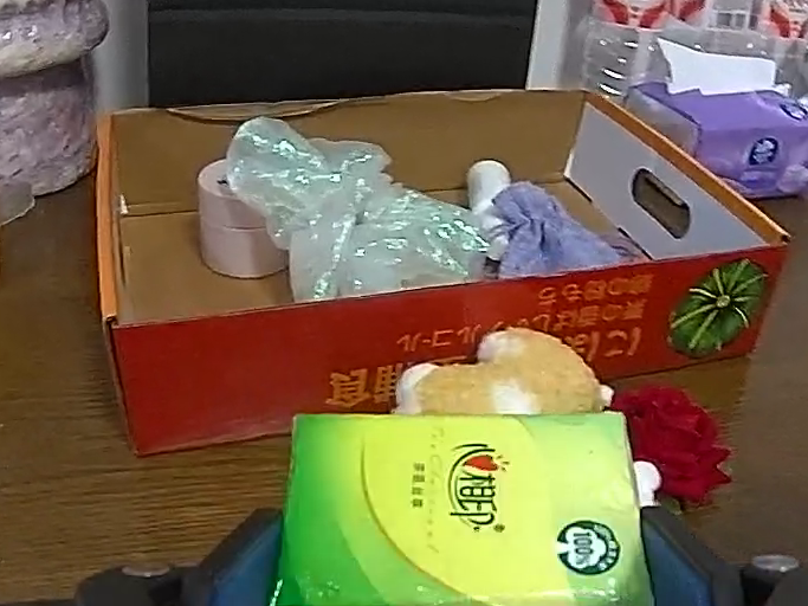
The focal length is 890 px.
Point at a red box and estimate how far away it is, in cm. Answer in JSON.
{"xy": [212, 355], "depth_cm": 34.4}
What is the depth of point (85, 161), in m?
0.58
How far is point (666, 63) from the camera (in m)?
0.65
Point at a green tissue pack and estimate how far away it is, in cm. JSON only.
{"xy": [435, 542], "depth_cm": 14.3}
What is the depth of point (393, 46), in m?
0.56
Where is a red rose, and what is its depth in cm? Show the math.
Pixel: (672, 431)
Opposite edges: (634, 387), (713, 488)
Span in the image = sqrt((713 - 634)^2 + (488 - 387)^2) = 128 px
Real span: about 5.7 cm
Depth = focal length * real span / span in the image = 890 * 5.7 / 128 = 39.6 cm
